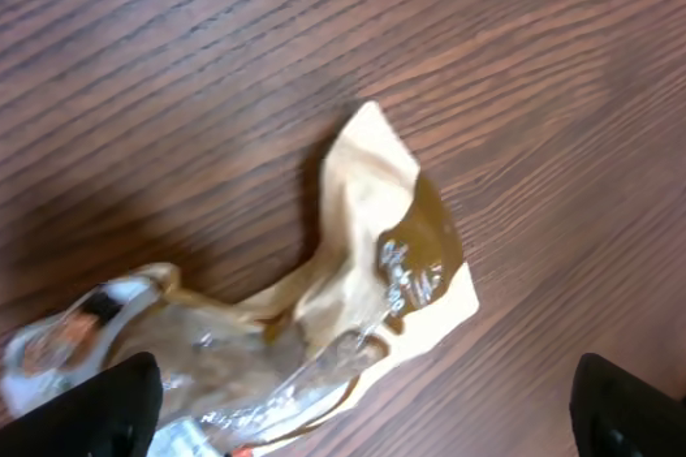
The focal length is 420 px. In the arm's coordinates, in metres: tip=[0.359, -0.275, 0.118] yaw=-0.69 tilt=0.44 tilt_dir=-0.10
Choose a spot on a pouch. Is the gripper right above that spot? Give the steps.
Pouch: pixel (333, 298)
Spot straight below the gripper: (264, 243)
Gap right in the picture ≈ 0.023 m
Gap up in the picture ≈ -0.017 m
Picture right, in the arm's axes = (cos(yaw), sin(yaw)) = (cos(-0.69), sin(-0.69)) = (0.771, -0.637)
Picture up, in the arm's axes = (-sin(yaw), cos(yaw)) = (0.637, 0.771)
Move = gap right × picture right + gap up × picture up = 0.023 × (0.771, -0.637) + (-0.017) × (0.637, 0.771) = (0.007, -0.028) m
Target = tip + move = (0.359, -0.275) + (0.007, -0.028) = (0.366, -0.303) m
Distance to move = √(0.007² + (-0.028)²) = 0.029 m
Lined up (within 0.02 m)? 0.029 ≥ 0.02, so no
